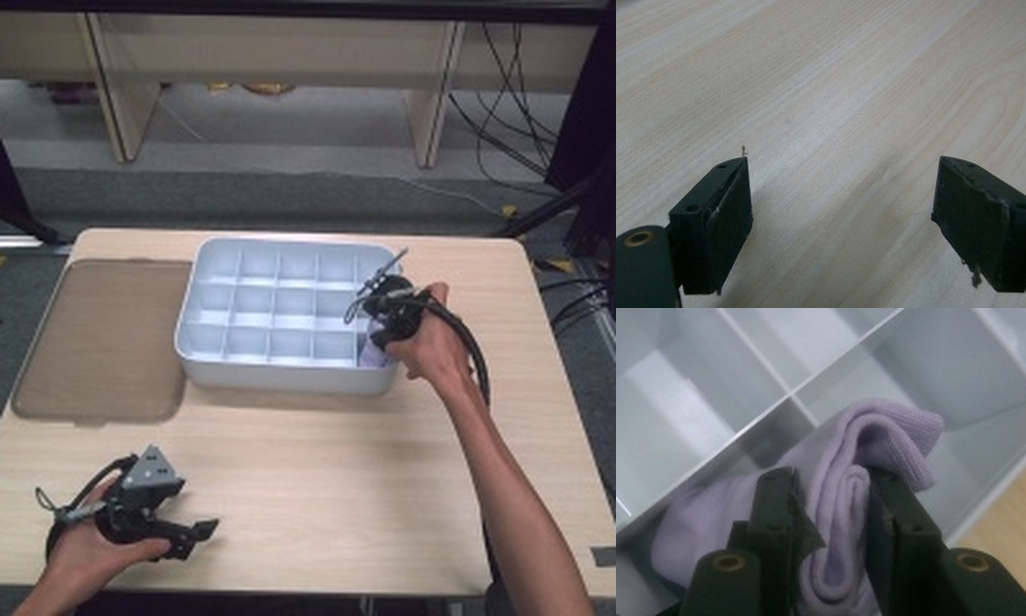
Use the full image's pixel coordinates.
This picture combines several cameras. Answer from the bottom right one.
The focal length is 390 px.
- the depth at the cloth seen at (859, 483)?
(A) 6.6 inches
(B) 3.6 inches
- B
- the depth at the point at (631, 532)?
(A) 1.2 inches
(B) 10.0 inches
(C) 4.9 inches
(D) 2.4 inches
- C
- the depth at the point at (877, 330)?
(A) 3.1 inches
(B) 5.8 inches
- B
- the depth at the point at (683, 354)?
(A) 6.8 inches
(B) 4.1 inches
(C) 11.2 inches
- A
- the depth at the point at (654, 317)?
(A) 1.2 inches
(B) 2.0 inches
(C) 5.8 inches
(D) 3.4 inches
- C
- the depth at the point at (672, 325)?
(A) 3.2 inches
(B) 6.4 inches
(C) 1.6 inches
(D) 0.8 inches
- B
